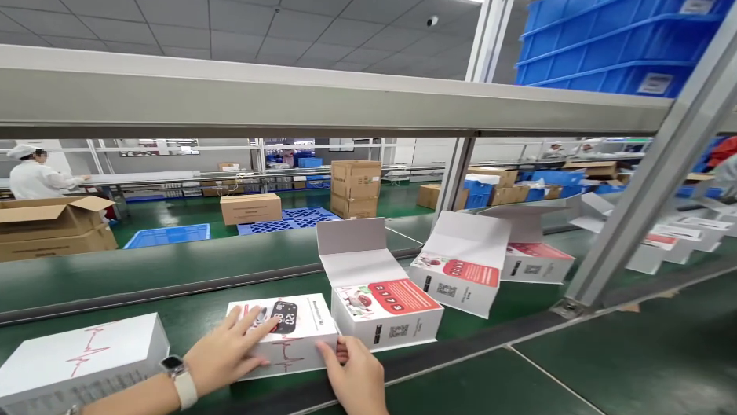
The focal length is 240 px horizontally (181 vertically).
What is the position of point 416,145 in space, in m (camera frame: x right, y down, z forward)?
(1.004, -1.877, 6.124)

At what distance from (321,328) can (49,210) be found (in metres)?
2.343

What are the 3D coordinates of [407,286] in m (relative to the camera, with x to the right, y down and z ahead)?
(0.069, 0.200, 0.497)

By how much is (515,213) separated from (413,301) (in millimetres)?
502

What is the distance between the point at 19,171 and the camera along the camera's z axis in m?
1.318

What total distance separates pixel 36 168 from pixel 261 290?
262.6 centimetres

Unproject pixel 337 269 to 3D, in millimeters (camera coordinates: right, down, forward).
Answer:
(-64, 167, 498)

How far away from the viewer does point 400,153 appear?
5811mm

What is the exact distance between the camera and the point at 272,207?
7.896 ft

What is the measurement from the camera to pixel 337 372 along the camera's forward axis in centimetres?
30.2

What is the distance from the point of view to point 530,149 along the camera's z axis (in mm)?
7002

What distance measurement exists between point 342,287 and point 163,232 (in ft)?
4.491

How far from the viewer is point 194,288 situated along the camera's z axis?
497 millimetres

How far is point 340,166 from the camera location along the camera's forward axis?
2967 mm

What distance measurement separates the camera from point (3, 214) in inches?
43.35

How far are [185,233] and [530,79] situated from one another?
5.261 feet

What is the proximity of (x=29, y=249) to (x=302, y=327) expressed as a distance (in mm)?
2627

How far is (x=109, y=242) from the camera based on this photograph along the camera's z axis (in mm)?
1599
